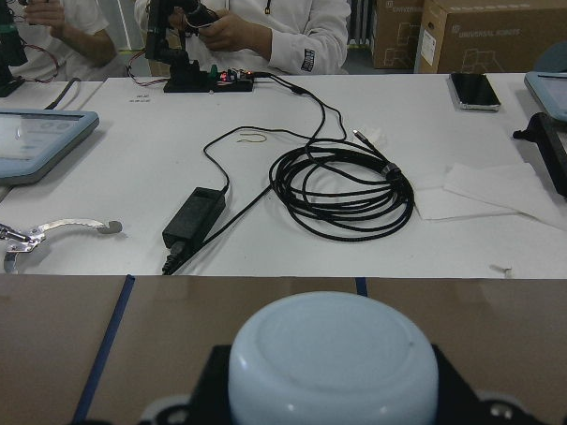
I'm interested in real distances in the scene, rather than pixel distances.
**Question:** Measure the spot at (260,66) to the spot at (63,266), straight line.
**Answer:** ~0.800 meters

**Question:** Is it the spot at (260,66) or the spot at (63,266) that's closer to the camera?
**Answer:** the spot at (63,266)

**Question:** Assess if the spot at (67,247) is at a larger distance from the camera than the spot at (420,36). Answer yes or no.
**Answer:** no

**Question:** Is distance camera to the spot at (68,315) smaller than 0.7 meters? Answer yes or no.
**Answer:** yes

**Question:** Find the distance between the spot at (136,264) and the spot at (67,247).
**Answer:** ~0.111 meters

